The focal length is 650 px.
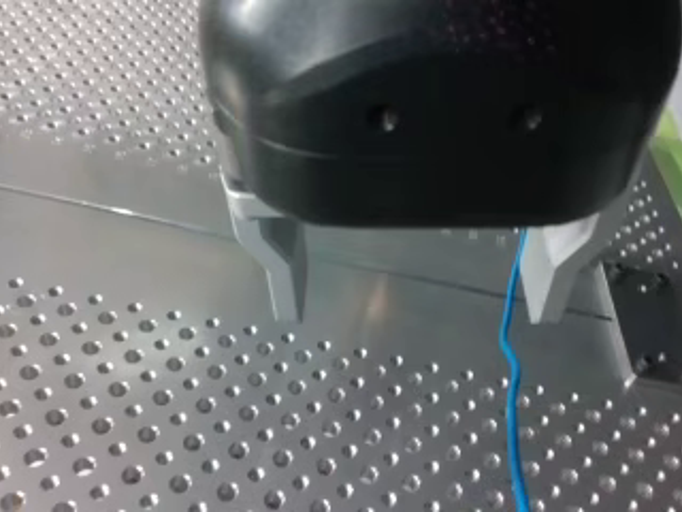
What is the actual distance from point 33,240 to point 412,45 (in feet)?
1.118

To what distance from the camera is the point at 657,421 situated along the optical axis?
349mm

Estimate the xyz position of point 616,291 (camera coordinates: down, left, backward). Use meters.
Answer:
(0.023, -0.181, -0.419)

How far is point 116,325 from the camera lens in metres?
0.331

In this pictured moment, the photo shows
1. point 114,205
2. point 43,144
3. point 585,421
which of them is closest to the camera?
point 585,421

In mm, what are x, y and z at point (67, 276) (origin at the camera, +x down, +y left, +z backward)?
(11, 143, -348)

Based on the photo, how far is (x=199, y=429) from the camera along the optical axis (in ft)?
0.970

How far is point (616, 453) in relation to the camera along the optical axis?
329 mm

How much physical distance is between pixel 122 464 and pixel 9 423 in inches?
2.04

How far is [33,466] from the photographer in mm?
271

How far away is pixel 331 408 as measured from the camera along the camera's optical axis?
0.317 metres

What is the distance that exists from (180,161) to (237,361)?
169mm

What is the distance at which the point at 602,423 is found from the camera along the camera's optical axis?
0.341m

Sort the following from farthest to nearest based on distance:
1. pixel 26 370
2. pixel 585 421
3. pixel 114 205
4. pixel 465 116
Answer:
1. pixel 114 205
2. pixel 585 421
3. pixel 26 370
4. pixel 465 116

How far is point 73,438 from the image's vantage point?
283 millimetres

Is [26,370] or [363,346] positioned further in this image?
[363,346]

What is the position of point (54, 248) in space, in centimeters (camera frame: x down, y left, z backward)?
(-0.4, 15.5, -36.1)

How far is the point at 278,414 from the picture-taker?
309 mm

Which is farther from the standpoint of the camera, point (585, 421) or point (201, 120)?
point (201, 120)

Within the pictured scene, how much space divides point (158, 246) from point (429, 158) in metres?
0.317

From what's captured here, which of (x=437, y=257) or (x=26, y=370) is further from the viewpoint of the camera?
(x=437, y=257)

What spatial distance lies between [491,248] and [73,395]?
10.62 inches

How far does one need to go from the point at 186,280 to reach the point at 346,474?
0.141 m
